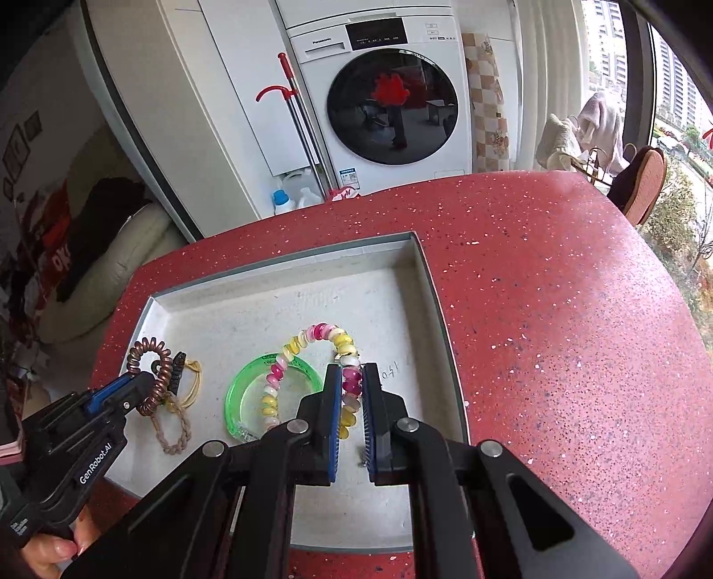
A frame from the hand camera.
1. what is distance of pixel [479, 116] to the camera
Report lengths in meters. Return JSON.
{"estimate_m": 0.853}
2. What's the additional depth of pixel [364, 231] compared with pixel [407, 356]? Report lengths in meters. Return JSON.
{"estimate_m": 0.098}
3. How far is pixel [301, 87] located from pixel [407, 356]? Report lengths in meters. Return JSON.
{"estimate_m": 1.005}
